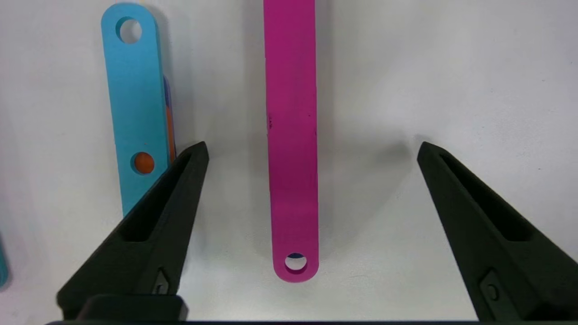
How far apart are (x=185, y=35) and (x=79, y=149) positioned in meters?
0.067

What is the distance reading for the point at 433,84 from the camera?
0.417ft

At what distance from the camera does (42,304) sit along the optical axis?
5.33 inches

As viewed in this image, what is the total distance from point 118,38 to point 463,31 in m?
0.140

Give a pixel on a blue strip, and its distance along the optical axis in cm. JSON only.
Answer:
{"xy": [135, 113], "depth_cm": 11.4}

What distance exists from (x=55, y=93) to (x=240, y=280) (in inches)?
4.47

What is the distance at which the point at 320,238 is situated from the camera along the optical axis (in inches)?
5.30

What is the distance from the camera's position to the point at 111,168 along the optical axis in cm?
12.8

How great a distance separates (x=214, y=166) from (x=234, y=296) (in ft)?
0.203

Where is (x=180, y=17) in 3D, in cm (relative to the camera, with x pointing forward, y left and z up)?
(12.1, 4.6, 6.1)

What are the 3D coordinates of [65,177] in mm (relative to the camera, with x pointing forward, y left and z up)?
(128, 99, -5)

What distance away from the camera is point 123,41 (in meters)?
0.114

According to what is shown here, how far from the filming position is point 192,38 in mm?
122

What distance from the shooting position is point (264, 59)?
0.124 meters

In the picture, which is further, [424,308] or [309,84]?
[424,308]

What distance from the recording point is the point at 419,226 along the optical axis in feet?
0.443
